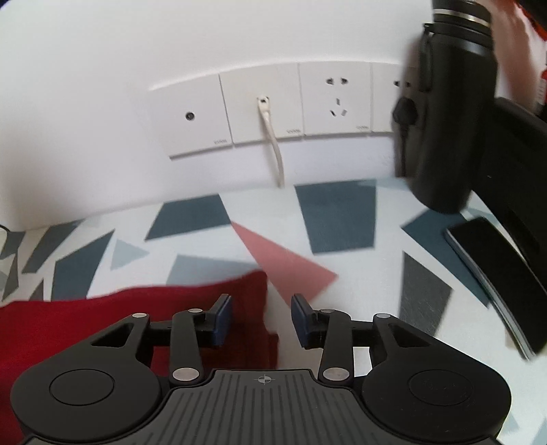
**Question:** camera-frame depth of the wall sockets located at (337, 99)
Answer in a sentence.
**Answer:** In this image, the depth of the wall sockets located at (337, 99) is roughly 24.5 cm.

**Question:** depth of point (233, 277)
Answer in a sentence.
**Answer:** In this image, the depth of point (233, 277) is roughly 22.3 cm.

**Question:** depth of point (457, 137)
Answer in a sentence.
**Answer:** In this image, the depth of point (457, 137) is roughly 18.3 cm.

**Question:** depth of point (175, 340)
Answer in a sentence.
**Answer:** In this image, the depth of point (175, 340) is roughly 7.3 cm.

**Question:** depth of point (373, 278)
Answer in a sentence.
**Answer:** In this image, the depth of point (373, 278) is roughly 19.9 cm.

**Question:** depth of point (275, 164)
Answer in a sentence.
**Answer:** In this image, the depth of point (275, 164) is roughly 30.4 cm.

